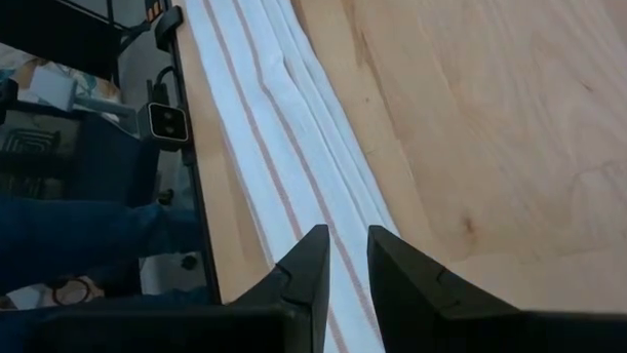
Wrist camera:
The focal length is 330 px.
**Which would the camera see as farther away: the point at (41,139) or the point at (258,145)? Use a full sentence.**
Between the point at (258,145) and the point at (41,139), the one that lies farther from the camera is the point at (41,139).

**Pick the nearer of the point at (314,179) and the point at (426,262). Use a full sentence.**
Between the point at (314,179) and the point at (426,262), the one closer to the camera is the point at (426,262).

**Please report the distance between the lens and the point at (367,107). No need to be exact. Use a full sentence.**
Looking through the camera, the point at (367,107) is about 27cm away.

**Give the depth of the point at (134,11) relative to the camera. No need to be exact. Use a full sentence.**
The camera's distance to the point at (134,11) comes out to 216cm.

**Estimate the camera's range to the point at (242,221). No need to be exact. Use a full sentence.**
The point at (242,221) sits 34cm from the camera.

